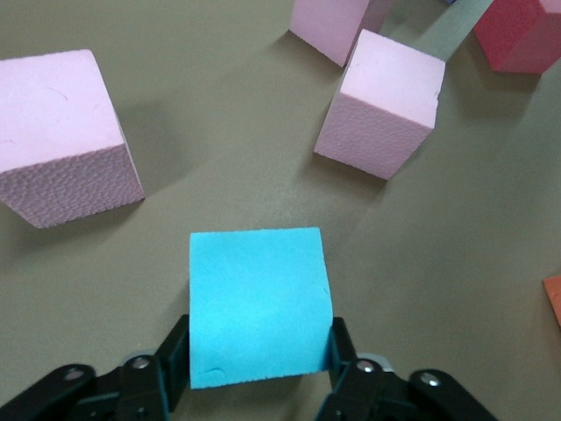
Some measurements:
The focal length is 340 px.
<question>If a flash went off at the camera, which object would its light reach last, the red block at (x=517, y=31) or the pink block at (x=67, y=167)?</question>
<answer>The red block</answer>
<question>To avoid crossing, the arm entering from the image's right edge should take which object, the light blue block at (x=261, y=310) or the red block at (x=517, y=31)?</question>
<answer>The red block</answer>
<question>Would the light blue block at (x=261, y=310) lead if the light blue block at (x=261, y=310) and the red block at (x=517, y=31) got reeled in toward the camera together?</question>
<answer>Yes</answer>
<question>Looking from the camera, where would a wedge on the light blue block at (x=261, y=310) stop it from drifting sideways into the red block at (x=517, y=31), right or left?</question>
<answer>Right</answer>
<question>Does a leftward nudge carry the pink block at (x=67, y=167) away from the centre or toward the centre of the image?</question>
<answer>Away from the centre</answer>
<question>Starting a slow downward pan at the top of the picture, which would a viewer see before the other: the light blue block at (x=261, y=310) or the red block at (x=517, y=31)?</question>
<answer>The red block</answer>
